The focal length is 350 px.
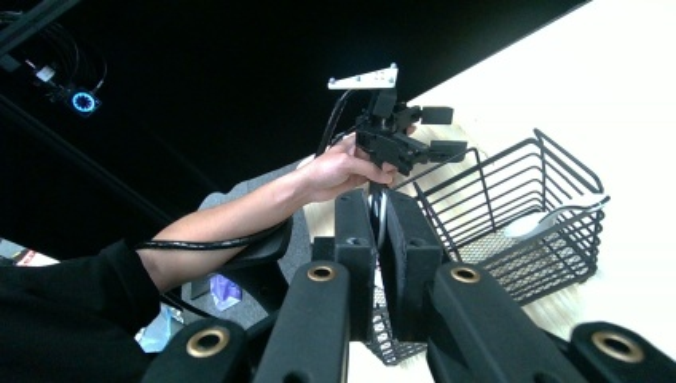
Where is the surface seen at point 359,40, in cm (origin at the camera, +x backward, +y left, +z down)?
(-105.9, -6.7, -46.1)

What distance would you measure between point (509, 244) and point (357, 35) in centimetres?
87.2

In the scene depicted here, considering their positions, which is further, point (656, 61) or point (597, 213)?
point (656, 61)

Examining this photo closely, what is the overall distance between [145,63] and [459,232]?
1.100 m

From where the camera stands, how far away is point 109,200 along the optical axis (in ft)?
3.936

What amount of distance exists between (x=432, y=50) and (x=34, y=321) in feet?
3.681

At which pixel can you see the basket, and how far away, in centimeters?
(510, 198), 39.6 centimeters

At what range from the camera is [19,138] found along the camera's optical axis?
98.4cm

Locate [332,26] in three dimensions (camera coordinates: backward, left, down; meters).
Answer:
(-1.021, 0.015, -0.487)

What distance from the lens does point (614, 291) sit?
30.1cm

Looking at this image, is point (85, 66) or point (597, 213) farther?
point (85, 66)

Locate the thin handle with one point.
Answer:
(380, 229)

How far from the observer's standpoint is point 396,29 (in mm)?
1039

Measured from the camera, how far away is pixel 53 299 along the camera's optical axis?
37.3cm

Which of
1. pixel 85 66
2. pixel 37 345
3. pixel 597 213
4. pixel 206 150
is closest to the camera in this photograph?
pixel 597 213

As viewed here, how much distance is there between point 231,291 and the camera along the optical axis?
1.360 meters

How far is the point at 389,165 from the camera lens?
437 mm

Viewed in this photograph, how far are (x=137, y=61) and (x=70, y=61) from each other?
0.177 m

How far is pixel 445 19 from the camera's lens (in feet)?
3.359
